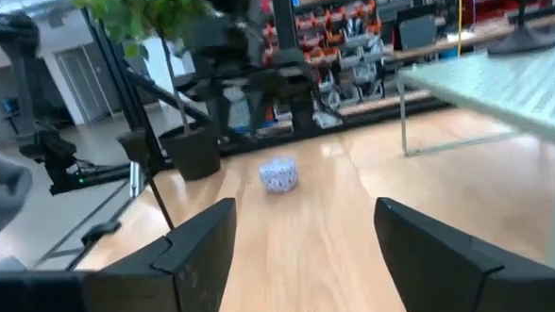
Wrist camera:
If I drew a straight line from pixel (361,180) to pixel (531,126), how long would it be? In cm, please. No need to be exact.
26 cm
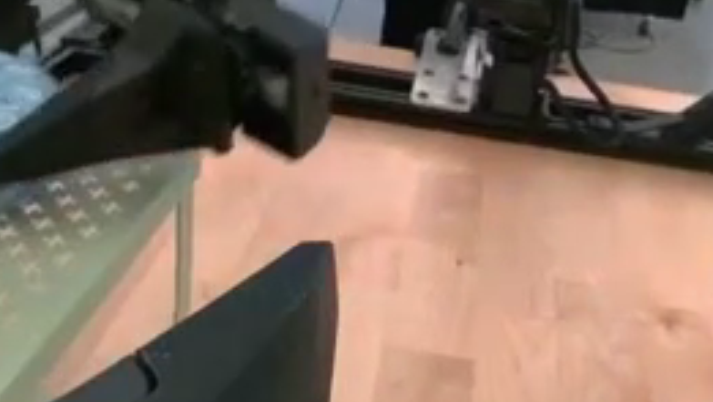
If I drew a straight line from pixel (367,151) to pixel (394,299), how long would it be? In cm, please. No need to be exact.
19 cm
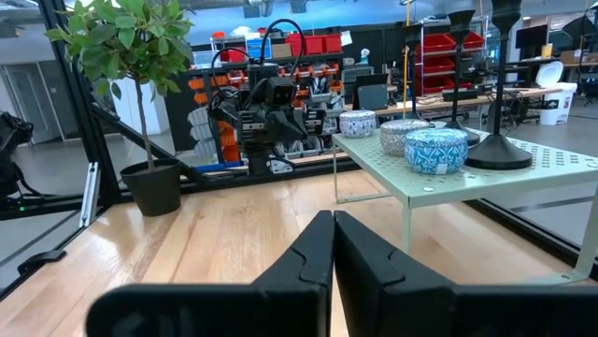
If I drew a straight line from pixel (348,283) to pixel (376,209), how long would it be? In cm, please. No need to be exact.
49 cm
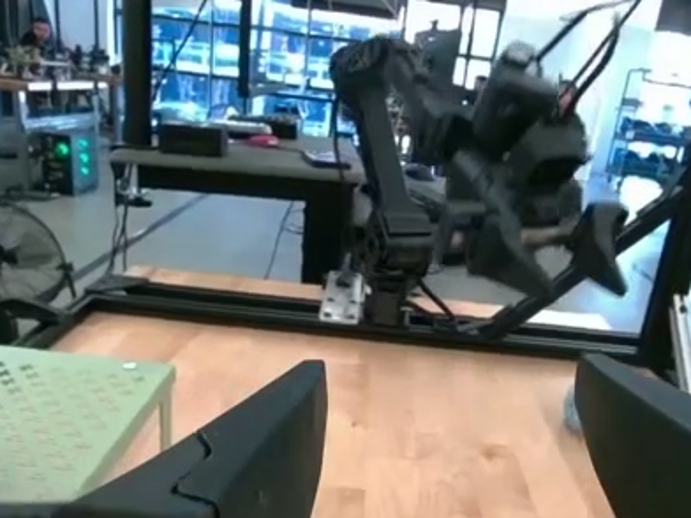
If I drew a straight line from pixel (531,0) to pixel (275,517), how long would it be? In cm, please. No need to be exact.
553 cm
